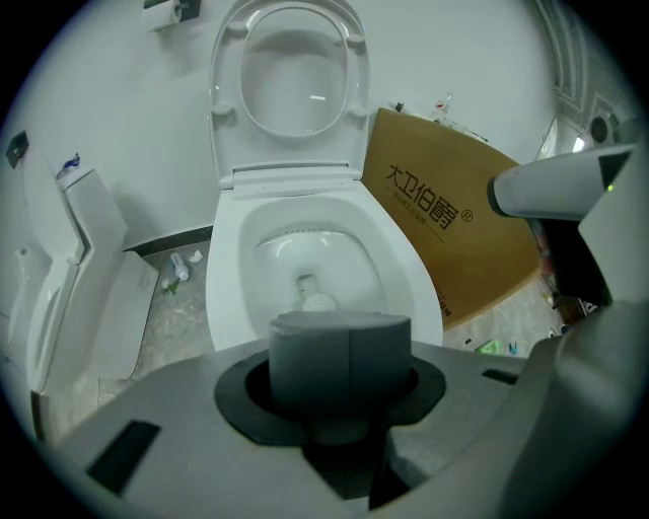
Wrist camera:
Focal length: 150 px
(1) between the point at 311,150 and the point at 248,327 which is further from camera
Solution: The point at 311,150
(2) Camera distance of the point at 257,269? Roughly is fine.
Solution: About 32 cm
(3) So how much further back is the point at 420,174 than the point at 398,305, then? Roughly is fine.
Solution: About 20 cm
(4) The point at 242,127 or the point at 381,348, which one's closer?
Solution: The point at 381,348
